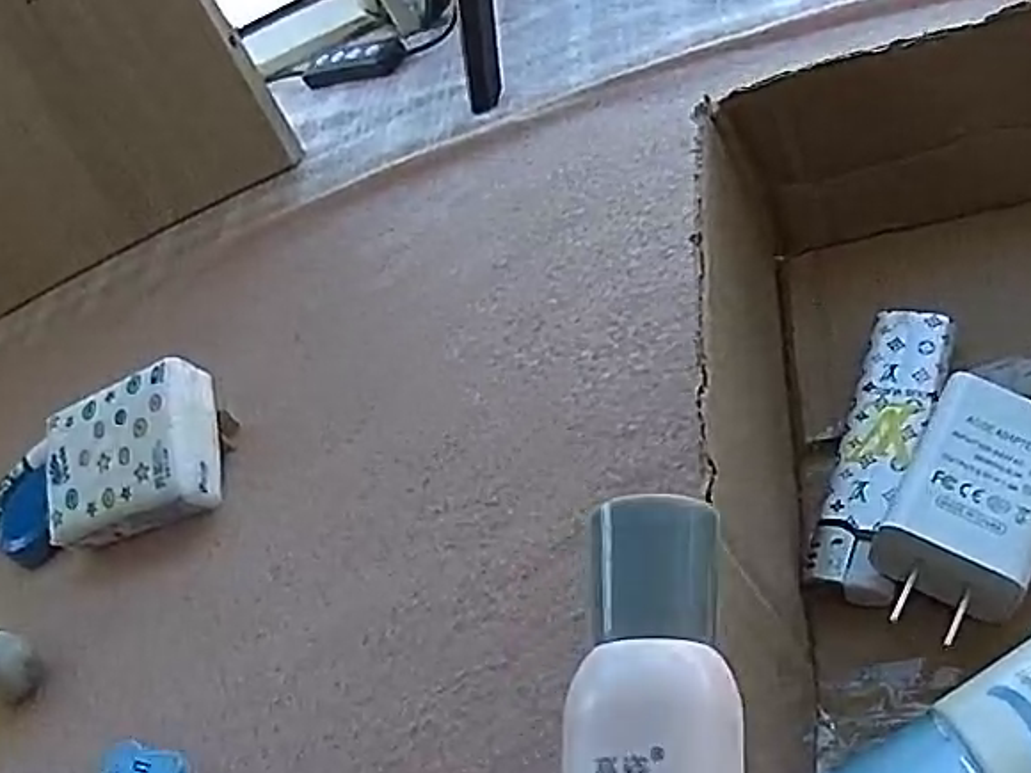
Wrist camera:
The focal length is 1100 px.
Camera-to-grey cap at pixel 656,546 range? I need it in centimeters.
12.8

What's the range from the camera to the white charger? I need it in centimeters.
23.2

I'm about to grab the grey cap at pixel 656,546. How wide is it? I need it in centimeters.
1.5

how far between the white charger at pixel 973,514 and the grey cap at pixel 656,546
I need it in centimeters.
12.5

